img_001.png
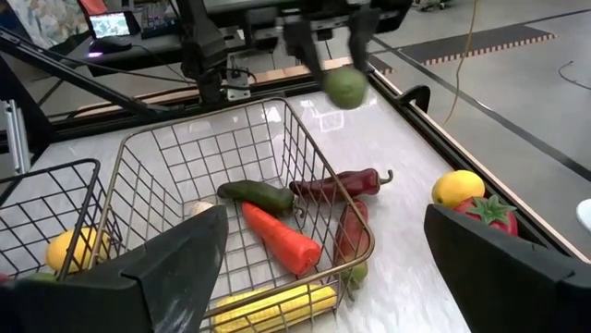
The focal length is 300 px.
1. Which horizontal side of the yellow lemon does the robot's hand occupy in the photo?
right
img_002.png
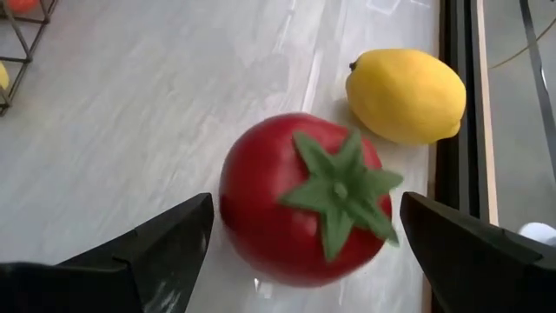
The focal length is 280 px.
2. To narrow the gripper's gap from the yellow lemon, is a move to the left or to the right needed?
right
